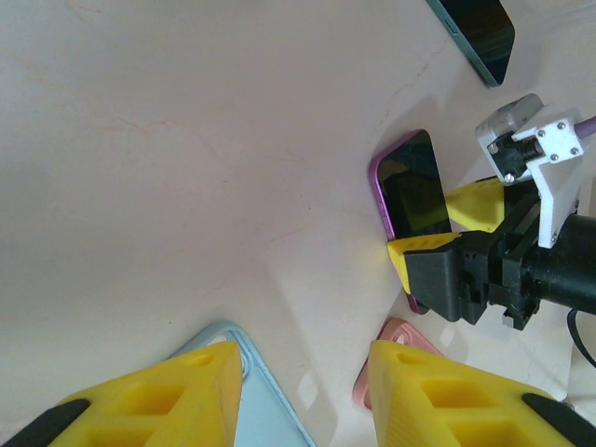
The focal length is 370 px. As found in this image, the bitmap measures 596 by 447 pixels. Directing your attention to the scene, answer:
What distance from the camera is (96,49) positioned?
15.4 centimetres

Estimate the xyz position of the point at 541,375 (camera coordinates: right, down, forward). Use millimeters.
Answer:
(361, 227, 538)

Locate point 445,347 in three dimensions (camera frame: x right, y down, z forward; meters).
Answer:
(0.143, 0.122, 0.355)

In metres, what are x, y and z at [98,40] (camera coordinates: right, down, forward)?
(-0.085, -0.078, 0.154)

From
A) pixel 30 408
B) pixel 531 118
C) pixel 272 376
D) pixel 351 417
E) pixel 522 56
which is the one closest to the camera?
pixel 30 408

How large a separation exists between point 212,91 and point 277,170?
5.7 centimetres

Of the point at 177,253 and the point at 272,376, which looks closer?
the point at 177,253

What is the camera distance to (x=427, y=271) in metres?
0.24

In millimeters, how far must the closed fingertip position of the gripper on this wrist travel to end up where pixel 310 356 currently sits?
161

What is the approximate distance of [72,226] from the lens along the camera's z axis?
0.15 metres

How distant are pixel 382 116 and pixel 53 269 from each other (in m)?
0.23

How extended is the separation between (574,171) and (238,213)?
0.624 ft

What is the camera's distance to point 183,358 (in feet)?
0.26

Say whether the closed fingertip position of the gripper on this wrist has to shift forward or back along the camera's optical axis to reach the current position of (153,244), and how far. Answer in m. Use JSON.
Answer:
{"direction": "forward", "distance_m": 0.082}

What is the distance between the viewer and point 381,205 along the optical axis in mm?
269

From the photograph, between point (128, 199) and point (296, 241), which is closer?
point (128, 199)

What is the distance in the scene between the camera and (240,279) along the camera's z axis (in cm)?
20.7

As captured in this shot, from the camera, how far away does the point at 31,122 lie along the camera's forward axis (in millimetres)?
142

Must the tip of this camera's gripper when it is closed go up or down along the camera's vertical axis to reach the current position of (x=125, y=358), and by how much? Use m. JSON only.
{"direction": "down", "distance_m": 0.029}

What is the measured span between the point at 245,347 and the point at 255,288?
34 mm

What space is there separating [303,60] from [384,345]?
0.19 meters

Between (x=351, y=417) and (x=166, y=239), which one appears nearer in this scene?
(x=166, y=239)

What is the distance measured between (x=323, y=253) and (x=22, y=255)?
162mm

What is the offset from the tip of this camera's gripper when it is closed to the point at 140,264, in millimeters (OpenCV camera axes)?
(-76, -15, 79)

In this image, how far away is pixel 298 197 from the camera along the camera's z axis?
22.7cm

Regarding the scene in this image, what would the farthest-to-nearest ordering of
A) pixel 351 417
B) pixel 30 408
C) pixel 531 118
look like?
pixel 351 417 > pixel 531 118 > pixel 30 408

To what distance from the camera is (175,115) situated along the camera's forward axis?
177mm
